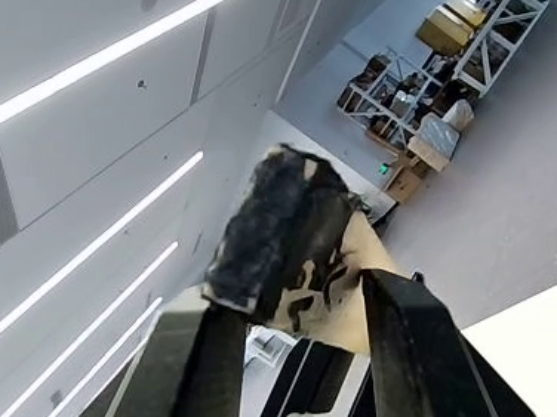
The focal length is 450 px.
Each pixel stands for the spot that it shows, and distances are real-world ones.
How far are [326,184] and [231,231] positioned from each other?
0.020m

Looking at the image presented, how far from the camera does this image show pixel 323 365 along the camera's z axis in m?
0.147

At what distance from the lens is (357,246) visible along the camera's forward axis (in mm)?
97

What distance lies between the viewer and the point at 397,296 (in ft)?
0.249

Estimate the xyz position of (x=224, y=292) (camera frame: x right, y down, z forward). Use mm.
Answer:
(-9, 14, 75)

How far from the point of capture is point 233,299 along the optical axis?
74mm

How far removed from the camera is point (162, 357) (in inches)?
2.56

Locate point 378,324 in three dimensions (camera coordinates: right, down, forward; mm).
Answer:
(19, 22, 81)

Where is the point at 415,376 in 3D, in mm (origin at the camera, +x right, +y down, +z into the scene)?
(19, 24, 61)

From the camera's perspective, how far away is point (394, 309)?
7.2 cm

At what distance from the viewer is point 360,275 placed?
9.9 centimetres

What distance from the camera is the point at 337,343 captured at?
4.02 inches

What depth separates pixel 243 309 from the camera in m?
0.074

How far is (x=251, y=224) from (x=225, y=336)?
2.0 centimetres
